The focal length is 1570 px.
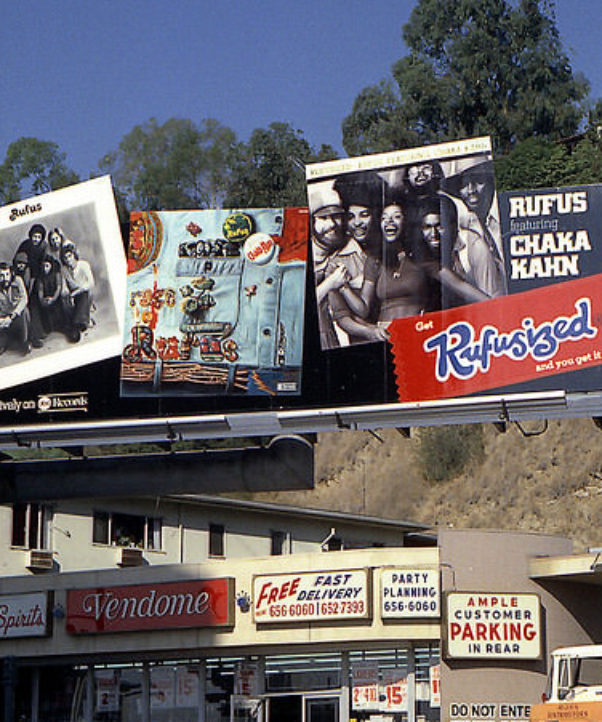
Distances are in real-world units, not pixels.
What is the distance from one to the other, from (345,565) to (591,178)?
47081mm

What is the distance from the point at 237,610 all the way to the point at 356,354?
5848mm

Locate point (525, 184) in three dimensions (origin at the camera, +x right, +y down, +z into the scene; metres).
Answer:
(10.87, -8.51, 76.07)

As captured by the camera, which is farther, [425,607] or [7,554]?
[7,554]

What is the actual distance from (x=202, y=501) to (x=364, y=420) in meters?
18.5

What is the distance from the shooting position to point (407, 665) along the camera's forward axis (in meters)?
31.2

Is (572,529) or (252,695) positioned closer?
(252,695)

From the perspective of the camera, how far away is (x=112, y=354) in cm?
3435

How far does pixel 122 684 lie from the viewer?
3560 centimetres

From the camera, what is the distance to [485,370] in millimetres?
31483

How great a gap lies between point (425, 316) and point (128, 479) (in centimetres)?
803

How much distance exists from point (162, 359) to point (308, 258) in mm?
3828

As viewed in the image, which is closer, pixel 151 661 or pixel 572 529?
pixel 151 661

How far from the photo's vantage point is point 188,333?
33.8 meters

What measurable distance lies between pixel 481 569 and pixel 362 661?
10.7 ft

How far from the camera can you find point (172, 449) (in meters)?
34.7

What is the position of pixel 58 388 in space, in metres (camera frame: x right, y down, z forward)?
(-5.37, 0.60, 34.73)

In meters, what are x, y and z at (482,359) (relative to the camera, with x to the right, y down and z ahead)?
(3.65, -0.03, 31.57)

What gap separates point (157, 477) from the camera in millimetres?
35189

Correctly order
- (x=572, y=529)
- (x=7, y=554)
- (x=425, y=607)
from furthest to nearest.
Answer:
(x=572, y=529)
(x=7, y=554)
(x=425, y=607)

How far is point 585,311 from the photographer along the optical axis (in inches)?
1217

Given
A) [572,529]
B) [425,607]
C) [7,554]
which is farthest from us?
[572,529]

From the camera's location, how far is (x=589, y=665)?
2442 cm
